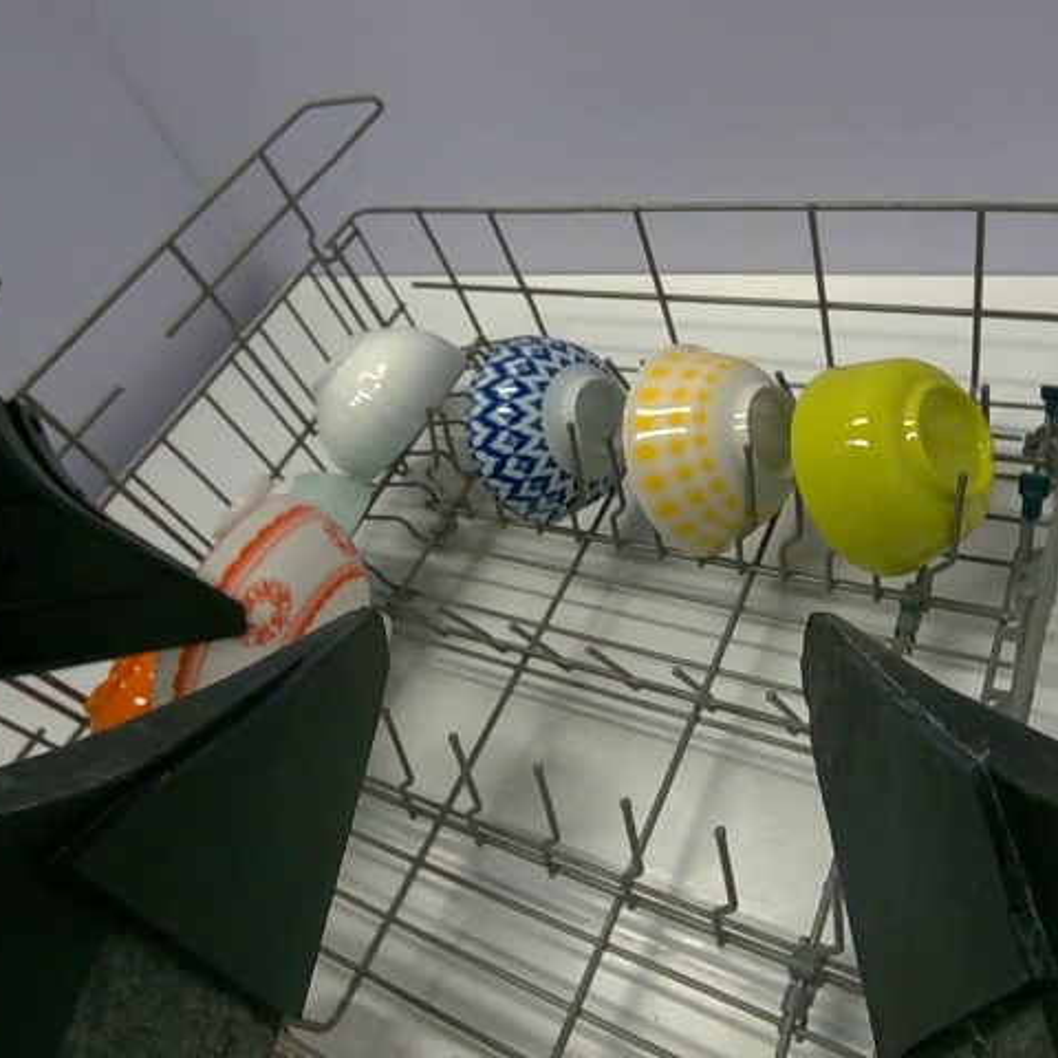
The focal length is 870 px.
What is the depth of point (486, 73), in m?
0.659
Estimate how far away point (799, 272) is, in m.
0.691
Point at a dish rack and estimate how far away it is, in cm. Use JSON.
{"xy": [589, 869], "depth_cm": 42.7}
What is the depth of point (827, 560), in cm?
47.2
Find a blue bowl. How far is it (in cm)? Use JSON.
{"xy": [536, 386], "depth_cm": 49.2}
